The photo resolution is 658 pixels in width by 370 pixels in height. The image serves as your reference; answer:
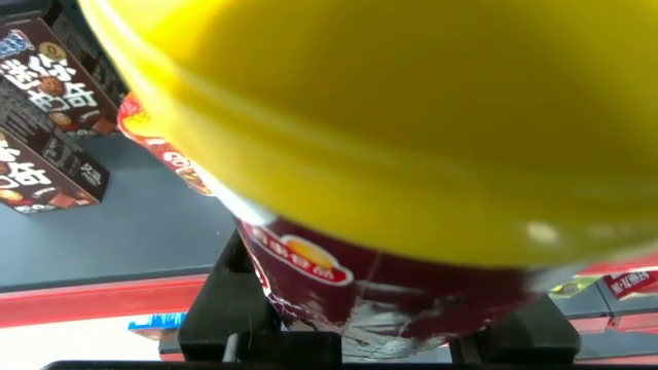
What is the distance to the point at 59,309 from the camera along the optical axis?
0.327 metres

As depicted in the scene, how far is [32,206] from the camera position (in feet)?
1.143

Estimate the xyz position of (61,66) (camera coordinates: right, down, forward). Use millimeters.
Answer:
(-263, -124, 330)

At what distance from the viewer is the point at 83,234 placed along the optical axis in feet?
1.115

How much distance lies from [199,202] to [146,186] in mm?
70

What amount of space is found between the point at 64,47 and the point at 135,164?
130 mm

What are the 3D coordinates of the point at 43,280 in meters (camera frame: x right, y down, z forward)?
(-0.267, 0.084, 0.315)

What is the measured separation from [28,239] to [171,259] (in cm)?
16.4

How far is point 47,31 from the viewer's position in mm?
303

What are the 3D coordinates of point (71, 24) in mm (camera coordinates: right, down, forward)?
(-251, -165, 328)

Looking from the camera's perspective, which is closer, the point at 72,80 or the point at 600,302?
the point at 72,80

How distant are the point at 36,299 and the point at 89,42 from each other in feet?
0.867

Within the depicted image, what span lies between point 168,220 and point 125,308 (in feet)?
0.310

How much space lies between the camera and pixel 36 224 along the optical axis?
352 mm

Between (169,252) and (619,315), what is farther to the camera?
(619,315)

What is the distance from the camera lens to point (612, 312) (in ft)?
2.095

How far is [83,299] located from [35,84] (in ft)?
0.739

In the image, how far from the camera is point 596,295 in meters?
0.653

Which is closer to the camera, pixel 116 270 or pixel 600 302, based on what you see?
pixel 116 270

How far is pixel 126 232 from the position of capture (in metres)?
0.335

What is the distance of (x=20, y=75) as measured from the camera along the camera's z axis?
0.333 meters
